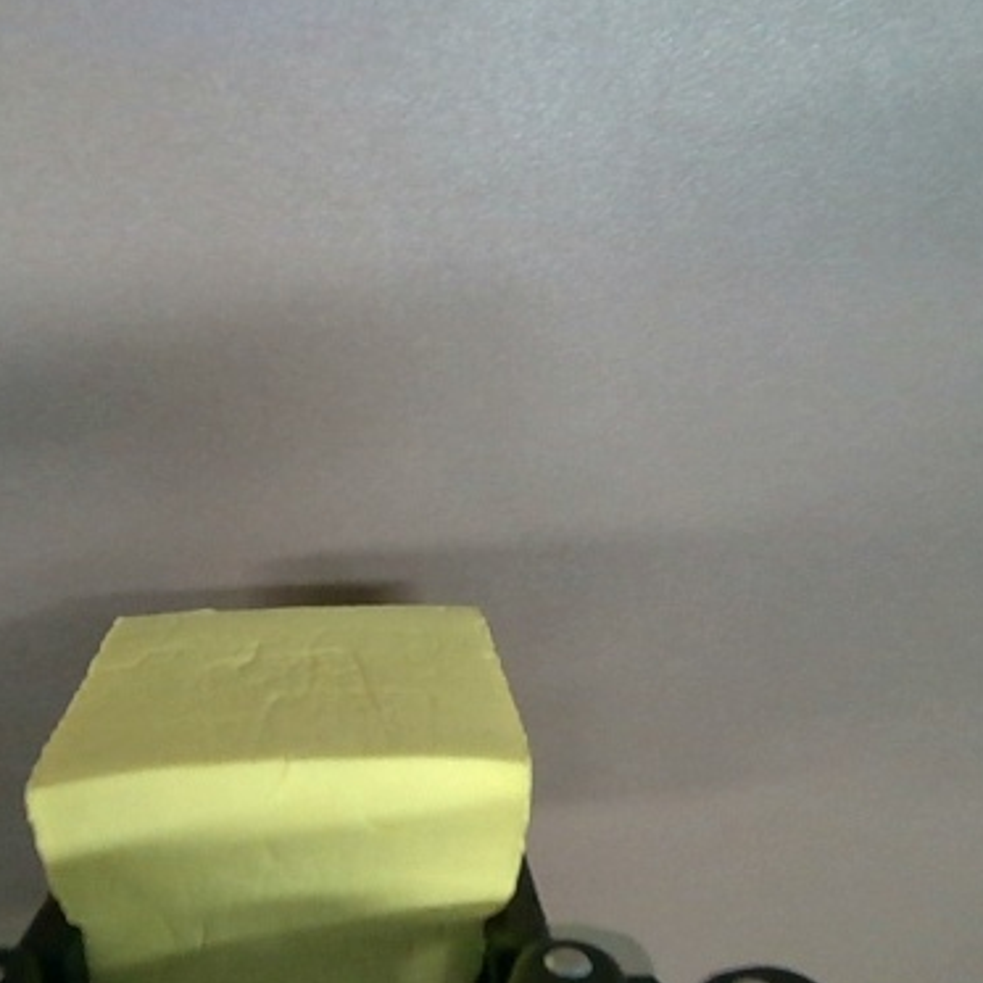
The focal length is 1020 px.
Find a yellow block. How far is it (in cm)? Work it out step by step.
Pixel: (278, 794)
Opposite edges: (46, 864), (517, 864)
Size in the image = 517 − 46 = 471 px
Physical size ≈ 5.8 cm
Depth = focal length × physical size / size in the image = 1020 × 5.8 / 471 = 12.6 cm
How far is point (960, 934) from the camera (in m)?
0.232
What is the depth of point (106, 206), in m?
0.186
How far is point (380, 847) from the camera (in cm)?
12.5
